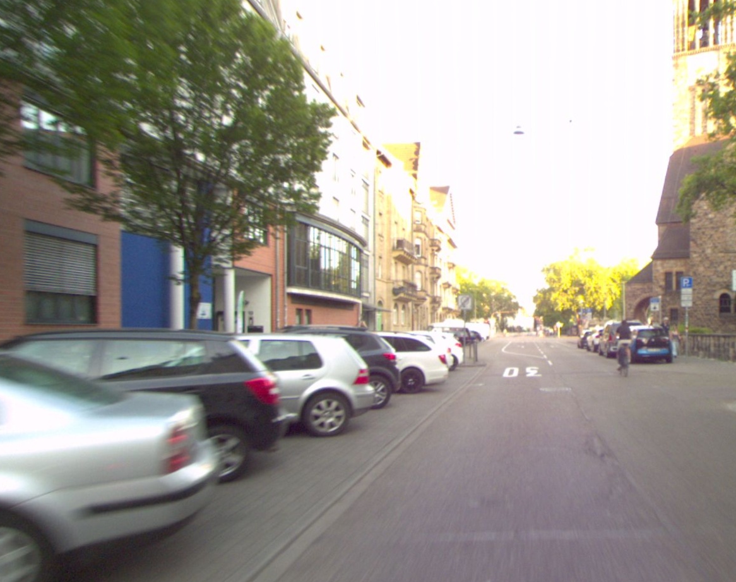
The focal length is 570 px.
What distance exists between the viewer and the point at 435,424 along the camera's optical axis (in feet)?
32.7

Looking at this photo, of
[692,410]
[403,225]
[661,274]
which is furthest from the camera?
[403,225]

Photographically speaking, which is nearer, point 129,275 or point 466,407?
point 466,407

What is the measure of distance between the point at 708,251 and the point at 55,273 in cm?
3604

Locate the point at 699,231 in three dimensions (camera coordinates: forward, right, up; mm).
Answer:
(36097, 23119, 4353)

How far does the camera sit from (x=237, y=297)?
2990 centimetres

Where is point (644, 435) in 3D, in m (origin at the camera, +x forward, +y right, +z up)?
(7.60, 4.05, -2.11)

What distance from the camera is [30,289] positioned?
54.7 feet

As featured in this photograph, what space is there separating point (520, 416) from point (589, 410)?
1.42 meters

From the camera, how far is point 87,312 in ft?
61.1

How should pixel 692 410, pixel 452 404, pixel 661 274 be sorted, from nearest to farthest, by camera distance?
pixel 692 410
pixel 452 404
pixel 661 274

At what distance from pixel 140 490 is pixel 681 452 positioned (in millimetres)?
5940

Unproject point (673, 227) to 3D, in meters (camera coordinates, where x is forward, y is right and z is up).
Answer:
(44.79, 26.09, 5.69)

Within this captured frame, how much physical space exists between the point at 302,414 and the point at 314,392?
418mm

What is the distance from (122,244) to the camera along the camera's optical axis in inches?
849

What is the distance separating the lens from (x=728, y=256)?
34.7 meters

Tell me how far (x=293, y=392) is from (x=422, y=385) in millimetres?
6059

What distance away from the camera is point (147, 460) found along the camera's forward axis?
3.61 meters

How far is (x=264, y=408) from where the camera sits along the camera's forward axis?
20.6 ft

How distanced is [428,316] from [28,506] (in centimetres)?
6716

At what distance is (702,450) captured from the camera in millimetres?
6349

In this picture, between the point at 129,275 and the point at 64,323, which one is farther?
the point at 129,275

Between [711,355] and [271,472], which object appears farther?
[711,355]
